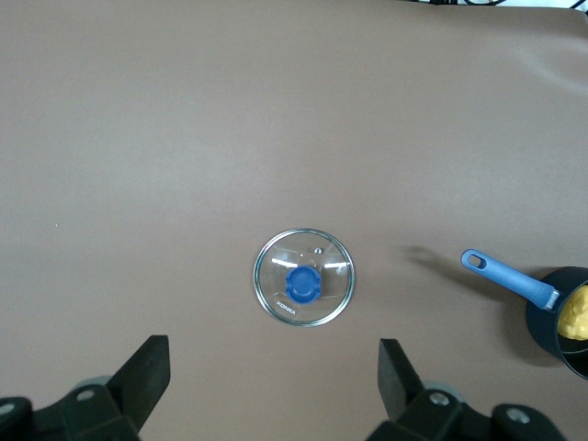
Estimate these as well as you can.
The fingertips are 450 mm off the work surface.
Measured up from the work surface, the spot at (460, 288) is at 0 mm.
